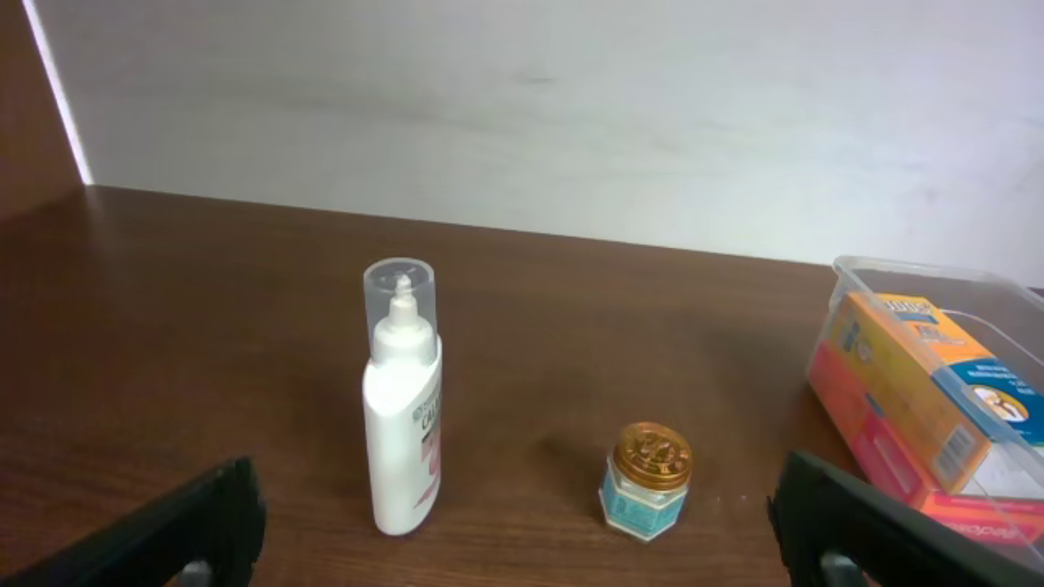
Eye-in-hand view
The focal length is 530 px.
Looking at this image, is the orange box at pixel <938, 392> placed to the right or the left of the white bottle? right
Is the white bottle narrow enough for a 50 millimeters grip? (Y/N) Y
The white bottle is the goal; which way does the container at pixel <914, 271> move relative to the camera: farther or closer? closer
